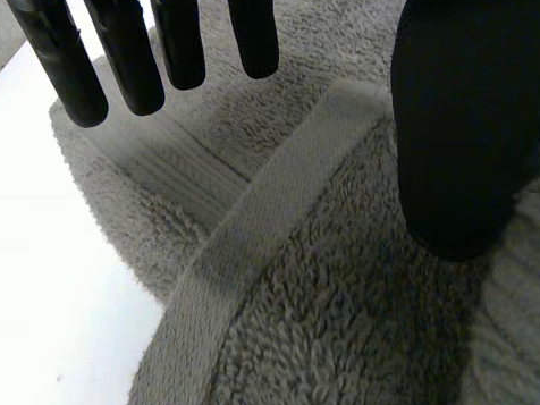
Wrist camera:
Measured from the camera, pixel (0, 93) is 462 mm away.
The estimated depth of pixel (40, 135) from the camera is 349 mm.
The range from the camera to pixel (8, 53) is 504 mm.
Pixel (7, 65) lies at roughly 501 mm from the camera.
